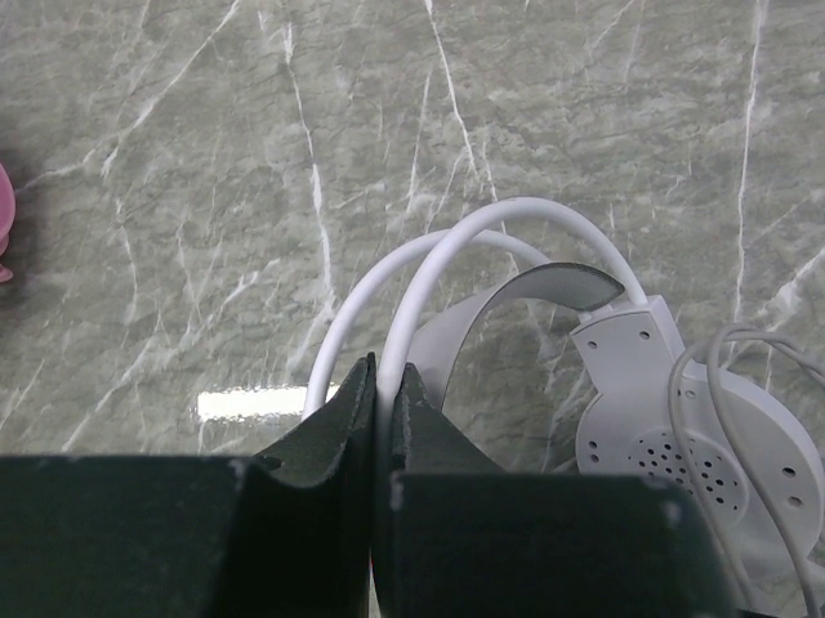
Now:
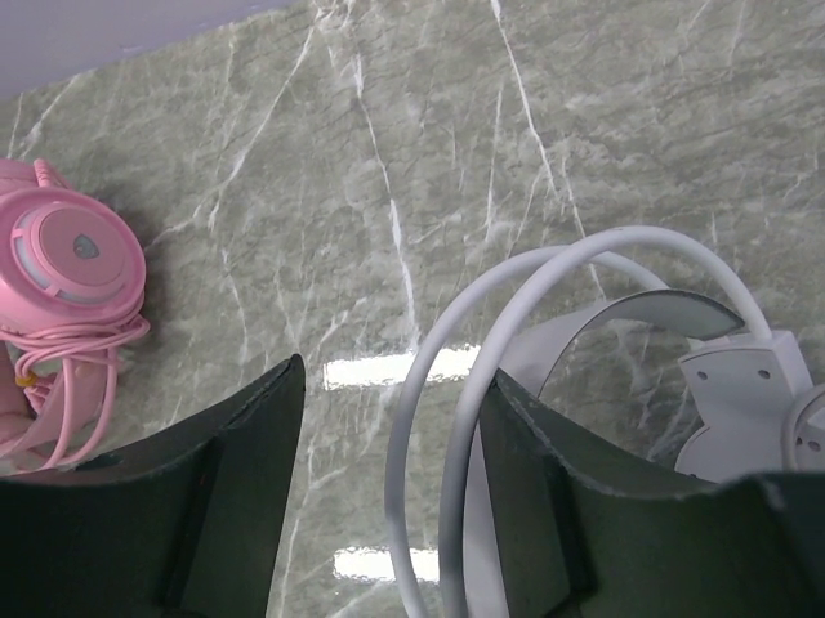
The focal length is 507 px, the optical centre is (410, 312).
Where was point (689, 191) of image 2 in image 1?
[591, 182]
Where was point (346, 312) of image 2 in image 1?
[256, 272]
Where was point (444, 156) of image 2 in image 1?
[370, 128]
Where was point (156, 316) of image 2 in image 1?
[21, 266]
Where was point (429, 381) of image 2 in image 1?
[345, 346]
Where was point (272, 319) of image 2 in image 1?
[170, 277]
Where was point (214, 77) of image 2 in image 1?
[125, 21]
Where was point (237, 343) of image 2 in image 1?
[124, 300]
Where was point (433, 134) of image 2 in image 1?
[361, 107]
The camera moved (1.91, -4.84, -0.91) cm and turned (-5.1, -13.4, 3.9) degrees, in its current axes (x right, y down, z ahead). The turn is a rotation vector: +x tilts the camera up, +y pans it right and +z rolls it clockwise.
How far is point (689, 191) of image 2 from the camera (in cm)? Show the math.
Match in image 1: (591, 182)
Lens distortion: small
With the camera's turn undone = (591, 182) rotated by (5.1, 13.4, -3.9) degrees = (735, 94)
Disparity in y = 94 − 191 = -97 px
Pixels from centre = 94 − 312 = -218 px
Depth = (focal length × move down − pixels from centre × move ahead) / disparity = (507 × (-4.84) − (-218) × (-0.91)) / (-97) = (-2453.88 − 198.38) / (-97) = -2652.26 / (-97) = 27.3 cm
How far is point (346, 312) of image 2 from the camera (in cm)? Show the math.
Match in image 1: (256, 272)
Lens distortion: small
With the camera's turn undone = (256, 272) rotated by (5.1, 13.4, -3.9) degrees = (374, 235)
Disparity in y = 235 − 312 = -77 px
Pixels from centre = 235 − 312 = -77 px
Depth = (focal length × move down − pixels from centre × move ahead) / disparity = (507 × (-4.84) − (-77) × (-0.91)) / (-77) = (-2453.88 − 70.07) / (-77) = -2523.95 / (-77) = 32.8 cm
